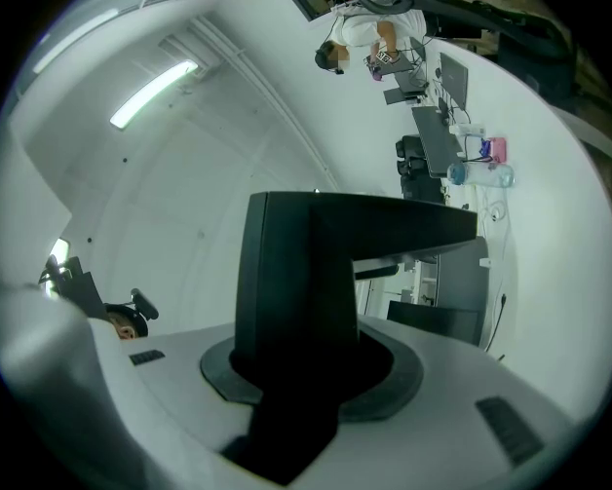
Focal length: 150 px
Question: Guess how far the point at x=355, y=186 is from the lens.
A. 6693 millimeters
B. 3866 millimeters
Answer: B. 3866 millimeters

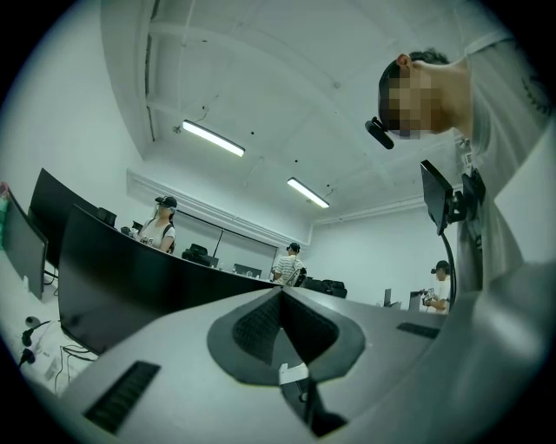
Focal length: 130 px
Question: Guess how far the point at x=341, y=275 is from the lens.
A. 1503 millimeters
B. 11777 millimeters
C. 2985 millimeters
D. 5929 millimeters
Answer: C. 2985 millimeters

